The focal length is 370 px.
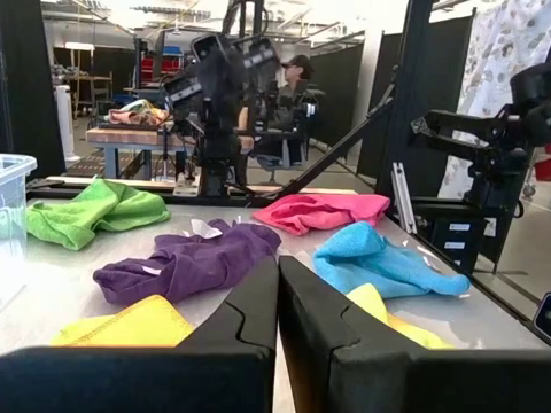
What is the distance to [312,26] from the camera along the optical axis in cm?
437.6

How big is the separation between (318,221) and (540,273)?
7.849ft

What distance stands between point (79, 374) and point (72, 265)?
1.676 ft

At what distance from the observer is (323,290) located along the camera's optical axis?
0.08 meters

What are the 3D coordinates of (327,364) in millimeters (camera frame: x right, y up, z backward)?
(9, -27, -63)

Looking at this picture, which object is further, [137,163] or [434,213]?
[137,163]

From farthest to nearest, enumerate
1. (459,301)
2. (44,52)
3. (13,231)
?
(44,52), (459,301), (13,231)

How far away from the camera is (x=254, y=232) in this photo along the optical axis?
0.53 meters

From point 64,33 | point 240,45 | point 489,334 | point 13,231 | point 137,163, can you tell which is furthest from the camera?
point 64,33

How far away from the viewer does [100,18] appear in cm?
410.5

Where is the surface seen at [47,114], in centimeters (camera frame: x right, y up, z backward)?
(-205.0, 83.3, -317.5)

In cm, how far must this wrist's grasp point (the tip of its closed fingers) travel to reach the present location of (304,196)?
63.2

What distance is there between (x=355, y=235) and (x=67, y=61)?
15.780ft

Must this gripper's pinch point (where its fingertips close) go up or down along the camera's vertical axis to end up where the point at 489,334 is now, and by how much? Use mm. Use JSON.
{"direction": "down", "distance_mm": 124}

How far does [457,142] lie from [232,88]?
506 millimetres

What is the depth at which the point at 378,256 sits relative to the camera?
0.52m

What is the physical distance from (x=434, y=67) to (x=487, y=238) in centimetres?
273.0

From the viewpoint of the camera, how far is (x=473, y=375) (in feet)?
0.12

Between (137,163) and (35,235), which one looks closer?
(35,235)

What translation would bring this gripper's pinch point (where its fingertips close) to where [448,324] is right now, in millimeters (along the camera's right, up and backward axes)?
(197, -116, -333)

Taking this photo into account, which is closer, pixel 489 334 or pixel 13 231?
pixel 13 231

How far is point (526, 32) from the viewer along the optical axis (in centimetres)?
242.7

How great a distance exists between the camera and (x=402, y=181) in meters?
0.77

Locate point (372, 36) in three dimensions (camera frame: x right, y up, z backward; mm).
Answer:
(1087, 1929, -4296)

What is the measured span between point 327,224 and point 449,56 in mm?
3019

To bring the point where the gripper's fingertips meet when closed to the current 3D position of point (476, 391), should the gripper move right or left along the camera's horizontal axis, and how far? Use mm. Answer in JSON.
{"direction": "right", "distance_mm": 18}

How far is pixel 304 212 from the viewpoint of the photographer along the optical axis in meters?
0.70
